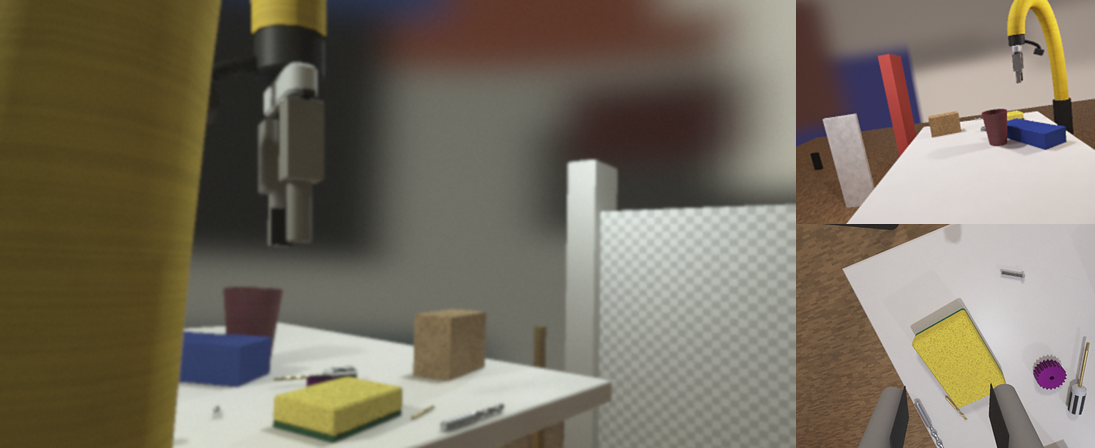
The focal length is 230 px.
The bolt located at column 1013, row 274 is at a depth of 0.25 m.
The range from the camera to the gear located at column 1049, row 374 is 0.29 m.
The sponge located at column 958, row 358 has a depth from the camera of 0.27 m.
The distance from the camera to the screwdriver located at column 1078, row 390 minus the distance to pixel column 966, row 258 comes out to 0.05 m.
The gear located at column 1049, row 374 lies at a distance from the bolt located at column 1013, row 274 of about 0.14 m.
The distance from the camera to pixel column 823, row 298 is 1.21 m.
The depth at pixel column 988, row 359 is 0.27 m.
